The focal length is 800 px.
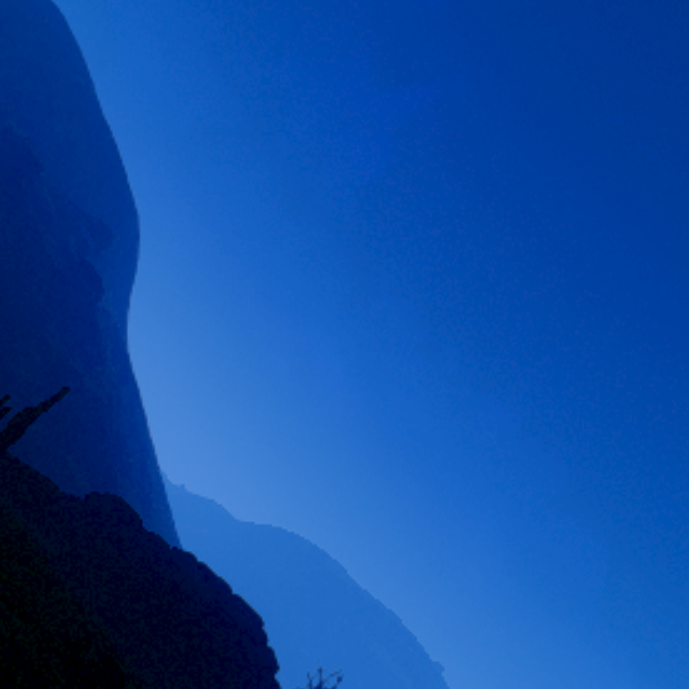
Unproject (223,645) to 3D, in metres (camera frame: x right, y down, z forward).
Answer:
(-5.23, 12.70, 34.35)

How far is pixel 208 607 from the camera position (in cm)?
3557

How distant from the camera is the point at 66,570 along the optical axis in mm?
28824

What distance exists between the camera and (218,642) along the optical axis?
34043mm

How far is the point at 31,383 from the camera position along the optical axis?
6551 cm

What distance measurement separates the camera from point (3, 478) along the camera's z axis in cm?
3225

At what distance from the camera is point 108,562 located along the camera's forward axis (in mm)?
34258

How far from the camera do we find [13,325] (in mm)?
67356

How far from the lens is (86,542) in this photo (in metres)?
35.2

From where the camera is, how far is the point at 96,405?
73803 millimetres
